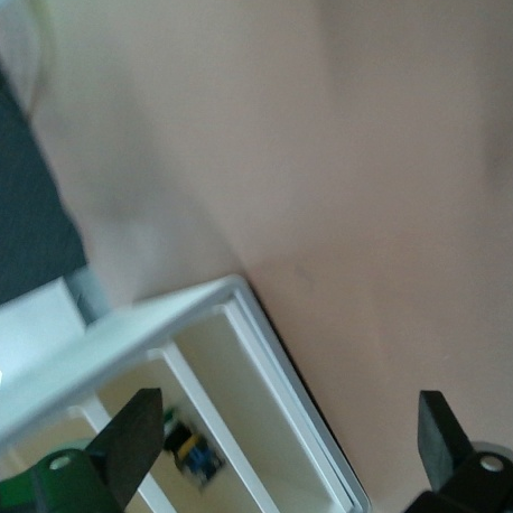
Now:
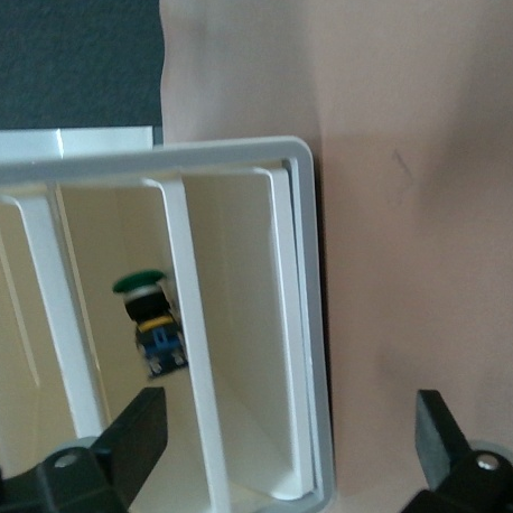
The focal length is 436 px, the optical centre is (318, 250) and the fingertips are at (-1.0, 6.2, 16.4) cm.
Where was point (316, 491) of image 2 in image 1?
[355, 506]
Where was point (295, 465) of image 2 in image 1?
[333, 497]
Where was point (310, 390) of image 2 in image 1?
[318, 438]
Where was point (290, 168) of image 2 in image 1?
[236, 295]
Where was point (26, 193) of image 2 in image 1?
[82, 398]
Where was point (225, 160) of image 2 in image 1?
[195, 313]
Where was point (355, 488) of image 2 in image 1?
[384, 493]
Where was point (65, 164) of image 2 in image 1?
[100, 373]
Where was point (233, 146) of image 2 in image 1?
[196, 303]
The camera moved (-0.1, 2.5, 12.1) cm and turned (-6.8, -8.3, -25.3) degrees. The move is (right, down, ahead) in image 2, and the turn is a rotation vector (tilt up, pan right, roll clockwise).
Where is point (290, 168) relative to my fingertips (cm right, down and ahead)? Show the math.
In image 1: (236, 295)
Lens distortion: small
Without the rotation = (236, 295) rotated by (6.8, 8.3, 25.3) degrees = (298, 219)
Parallax in y = 219 - 168 = 51 px
Pixels from centre = 219 - 250 = -31 px
Depth = (focal length * move down - pixels from centre * move ahead) / parallax = (436 * 2.5 - (-31) * 12.1) / 51 = (1090 - (-375.1)) / 51 = 1465.1 / 51 = 28.7 cm
Right of the camera = (x - centre x) * depth / focal length = (290 - 318) * 28.7 / 436 = -1.8 cm
Down from the camera = (y - centre y) * depth / focal length = (168 - 250) * 28.7 / 436 = -5.4 cm
Offset = (right, down, depth) - fingertips = (-1.8, -5.4, 28.7) - (-1.0, 6.2, 16.4) = (-0.8, -11.6, 12.3) cm
Between the fingers? no
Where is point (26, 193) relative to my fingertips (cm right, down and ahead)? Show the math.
In image 1: (82, 398)
Lens distortion: small
Without the rotation = (82, 398) rotated by (6.8, 8.3, 25.3) degrees = (135, 245)
Parallax in x = 135 - 26 = 109 px
Pixels from centre = 135 - 318 = -183 px
Depth = (focal length * move right - pixels from centre * move ahead) / parallax = (436 * (-0.1) - (-183) * 12.1) / 109 = (-43.6 - (-2214.3)) / 109 = 2170.7 / 109 = 19.9 cm
Right of the camera ~ -13.5 cm
Down from the camera ~ -2.6 cm
Offset = (right, down, depth) - fingertips = (-13.5, -2.6, 19.9) - (-1.0, 6.2, 16.4) = (-12.5, -8.8, 3.5) cm
Between the fingers? no
